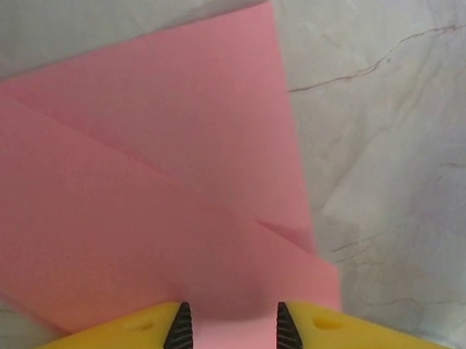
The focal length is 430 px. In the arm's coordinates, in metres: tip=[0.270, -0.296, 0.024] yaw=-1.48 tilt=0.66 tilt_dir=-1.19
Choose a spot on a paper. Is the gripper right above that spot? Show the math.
Paper: pixel (29, 201)
Spot straight below the gripper: (217, 309)
Offset right in the picture ~ -0.035 m
Offset up in the picture ~ 0.034 m
Picture right, in the arm's axes = (cos(yaw), sin(yaw)) = (cos(-1.48), sin(-1.48)) = (0.091, -0.996)
Picture up, in the arm's axes = (-sin(yaw), cos(yaw)) = (0.996, 0.091)
Move = offset right * picture right + offset up * picture up = -0.035 * (0.091, -0.996) + 0.034 * (0.996, 0.091) = (0.031, 0.038) m
Target = tip + move = (0.270, -0.296) + (0.031, 0.038) = (0.301, -0.258) m
Distance to move = sqrt(0.031**2 + 0.038**2) = 0.049 m
Lined up (within 0.02 m)? 0.049 >= 0.02, so no
